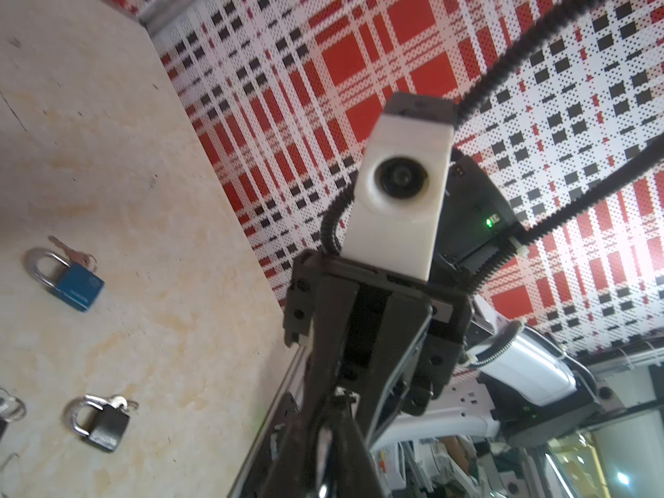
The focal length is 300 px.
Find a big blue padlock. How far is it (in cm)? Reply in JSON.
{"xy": [78, 287], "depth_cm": 29.7}
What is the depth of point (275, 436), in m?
0.485
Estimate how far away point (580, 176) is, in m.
0.590
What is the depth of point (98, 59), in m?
0.451
